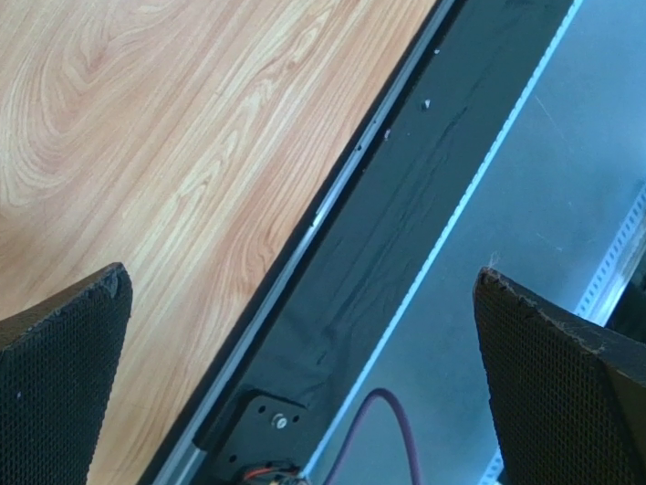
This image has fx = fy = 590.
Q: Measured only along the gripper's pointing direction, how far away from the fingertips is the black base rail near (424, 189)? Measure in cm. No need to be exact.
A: 23
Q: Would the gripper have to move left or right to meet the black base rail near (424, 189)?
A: right
